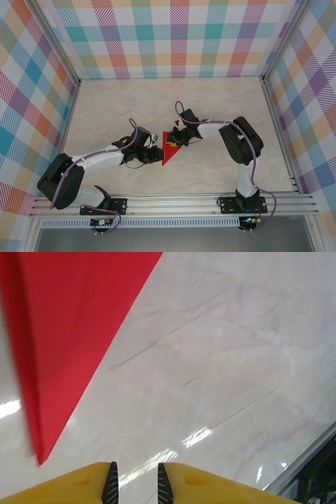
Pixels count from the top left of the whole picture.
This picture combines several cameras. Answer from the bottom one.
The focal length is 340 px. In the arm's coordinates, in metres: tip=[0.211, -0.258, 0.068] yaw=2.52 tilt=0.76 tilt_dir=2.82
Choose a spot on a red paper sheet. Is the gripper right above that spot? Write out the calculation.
Red paper sheet: at (69, 270)
Where the gripper would land: (43, 418)
Error right in the picture ≈ 0.014 m
Error up in the picture ≈ 0.054 m
Picture right, in the arm's axes = (cos(yaw), sin(yaw)) = (cos(2.52), sin(2.52)) = (-0.813, 0.582)
Picture up, in the arm's axes = (-sin(yaw), cos(yaw)) = (-0.582, -0.813)
Move = error right · picture right + error up · picture up = 0.014 · (-0.813, 0.582) + 0.054 · (-0.582, -0.813) = (-0.043, -0.036) m
New position = tip + move = (0.211, -0.258) + (-0.043, -0.036) = (0.168, -0.294) m
Distance to move = √((-0.043)² + (-0.036)²) = 0.056 m
Lined up (within 0.02 m)? 0.056 ≥ 0.02, so no
